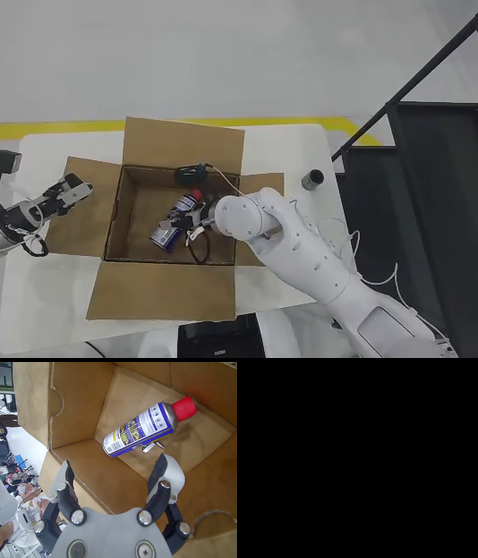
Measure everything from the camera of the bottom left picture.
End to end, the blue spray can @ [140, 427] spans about 20 cm.
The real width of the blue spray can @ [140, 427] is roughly 6 cm.
